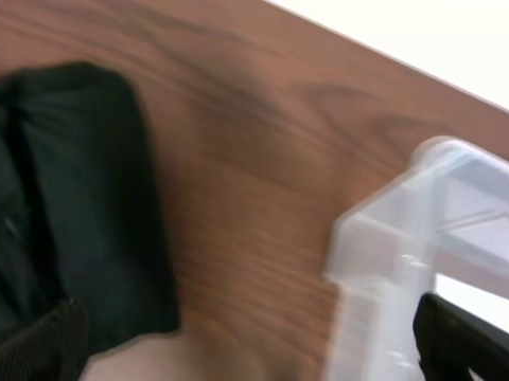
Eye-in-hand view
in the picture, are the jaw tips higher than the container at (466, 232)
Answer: no
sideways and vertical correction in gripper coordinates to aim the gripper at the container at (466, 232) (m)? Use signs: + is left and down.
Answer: [-0.192, 0.089]
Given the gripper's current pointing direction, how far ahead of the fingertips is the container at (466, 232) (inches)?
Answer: 7.0
